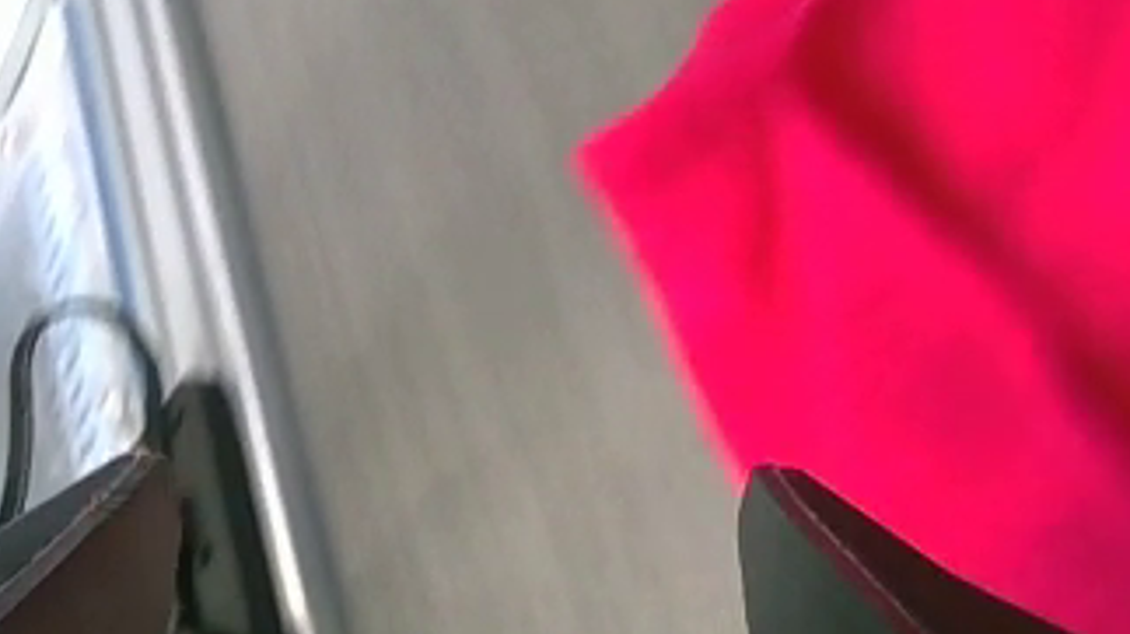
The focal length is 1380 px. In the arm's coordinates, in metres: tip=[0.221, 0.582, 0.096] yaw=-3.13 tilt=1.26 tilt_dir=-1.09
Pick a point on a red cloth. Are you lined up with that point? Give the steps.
Red cloth: at (1107, 197)
Going straight down, the gripper lands at: (877, 500)
Gap right in the picture ≈ 0.039 m
Gap up in the picture ≈ 0.035 m
Picture right, in the arm's axes = (cos(yaw), sin(yaw)) = (cos(-3.13), sin(-3.13)) = (-1.000, -0.012)
Picture up, in the arm's axes = (-sin(yaw), cos(yaw)) = (0.012, -1.000)
Move = gap right · picture right + gap up · picture up = 0.039 · (-1.000, -0.012) + 0.035 · (0.012, -1.000) = (-0.039, -0.035) m
Target = tip + move = (0.221, 0.582) + (-0.039, -0.035) = (0.182, 0.547) m
Distance to move = √((-0.039)² + (-0.035)²) = 0.052 m
Lined up (within 0.02 m)? 0.052 ≥ 0.02, so no
